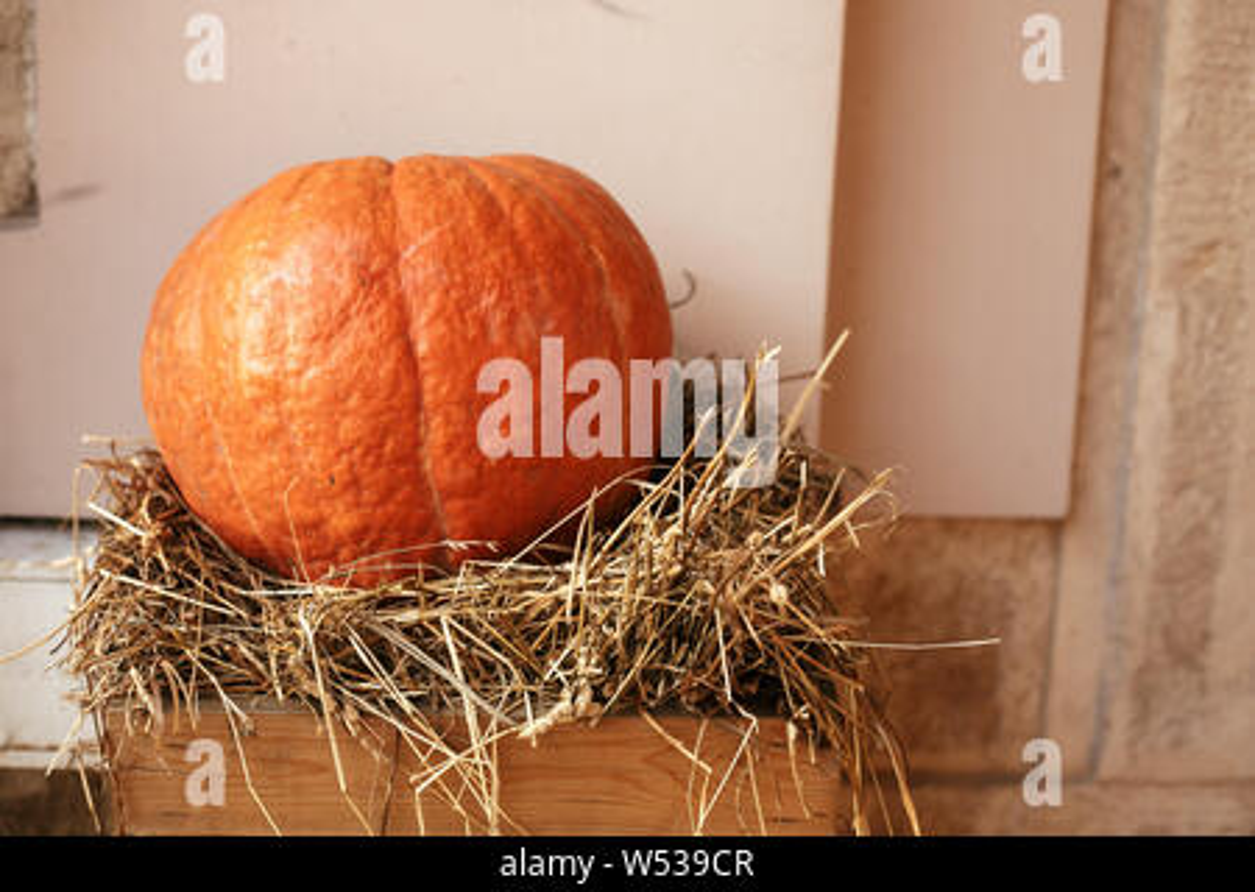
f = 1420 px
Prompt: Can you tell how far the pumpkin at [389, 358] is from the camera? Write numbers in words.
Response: eighty centimetres

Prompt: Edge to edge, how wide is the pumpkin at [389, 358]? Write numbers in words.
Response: thirty centimetres

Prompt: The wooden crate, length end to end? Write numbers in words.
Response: thirty-nine centimetres

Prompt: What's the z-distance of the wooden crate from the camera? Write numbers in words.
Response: seventy-six centimetres

